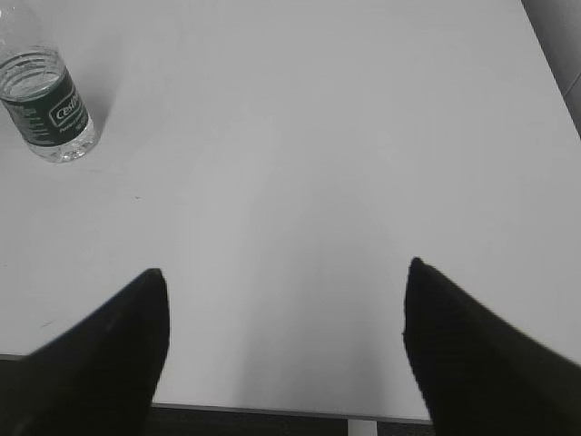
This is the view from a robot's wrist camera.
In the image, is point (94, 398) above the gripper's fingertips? No.
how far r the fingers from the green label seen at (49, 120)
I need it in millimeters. 324 millimetres.
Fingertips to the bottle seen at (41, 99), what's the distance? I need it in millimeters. About 315 millimetres.
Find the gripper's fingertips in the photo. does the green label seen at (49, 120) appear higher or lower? Higher.
